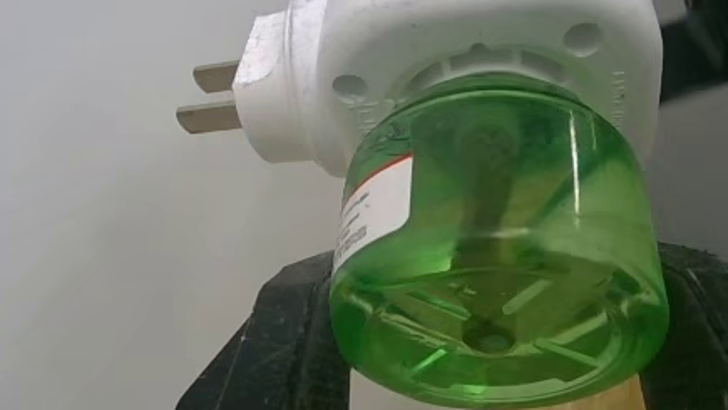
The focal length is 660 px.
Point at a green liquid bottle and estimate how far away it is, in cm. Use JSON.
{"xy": [497, 281], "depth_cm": 7.2}
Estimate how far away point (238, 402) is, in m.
0.07
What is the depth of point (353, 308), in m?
0.08
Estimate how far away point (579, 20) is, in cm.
8.5
